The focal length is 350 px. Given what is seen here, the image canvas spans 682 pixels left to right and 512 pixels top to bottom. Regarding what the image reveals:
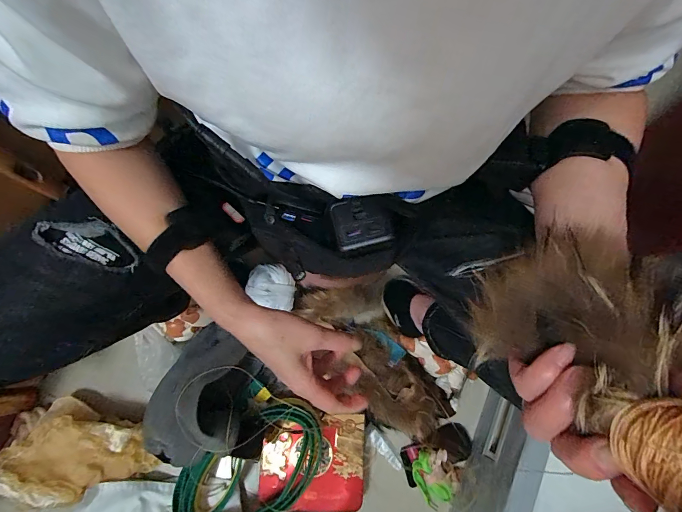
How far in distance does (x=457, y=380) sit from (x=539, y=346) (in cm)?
45.0

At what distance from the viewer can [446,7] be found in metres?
0.167

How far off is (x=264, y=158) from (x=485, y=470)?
1.802ft

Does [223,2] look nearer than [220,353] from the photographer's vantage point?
Yes

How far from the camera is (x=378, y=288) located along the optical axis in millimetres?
643

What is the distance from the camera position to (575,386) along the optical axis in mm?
163

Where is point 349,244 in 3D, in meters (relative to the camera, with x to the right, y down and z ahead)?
(0.008, -0.010, 0.310)

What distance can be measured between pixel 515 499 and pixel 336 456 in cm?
26.4

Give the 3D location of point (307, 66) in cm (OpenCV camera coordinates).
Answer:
(-1.7, -9.4, 17.9)

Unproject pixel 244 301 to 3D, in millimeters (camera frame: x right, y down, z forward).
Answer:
(-82, 39, 296)

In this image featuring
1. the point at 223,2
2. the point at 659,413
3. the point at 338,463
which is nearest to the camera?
the point at 659,413

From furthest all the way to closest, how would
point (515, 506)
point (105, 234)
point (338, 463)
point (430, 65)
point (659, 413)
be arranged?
point (338, 463), point (515, 506), point (105, 234), point (430, 65), point (659, 413)

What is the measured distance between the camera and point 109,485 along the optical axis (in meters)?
0.564

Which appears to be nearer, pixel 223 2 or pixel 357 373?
pixel 223 2

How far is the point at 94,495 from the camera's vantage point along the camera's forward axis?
21.69 inches

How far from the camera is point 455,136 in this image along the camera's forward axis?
22.8cm

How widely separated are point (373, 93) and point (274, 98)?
0.180 feet

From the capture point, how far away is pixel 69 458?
22.97 inches

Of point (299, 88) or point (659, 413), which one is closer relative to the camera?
point (659, 413)

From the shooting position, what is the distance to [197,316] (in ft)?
1.939

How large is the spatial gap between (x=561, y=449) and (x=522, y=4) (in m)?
0.212

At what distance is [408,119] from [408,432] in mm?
531

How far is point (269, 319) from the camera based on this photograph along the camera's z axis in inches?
11.68
